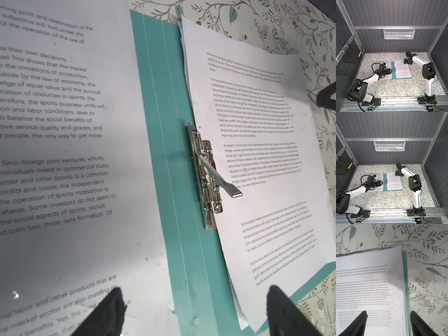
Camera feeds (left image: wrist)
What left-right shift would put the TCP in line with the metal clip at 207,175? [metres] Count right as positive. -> +0.014
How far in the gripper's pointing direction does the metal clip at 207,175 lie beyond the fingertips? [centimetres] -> 11.9
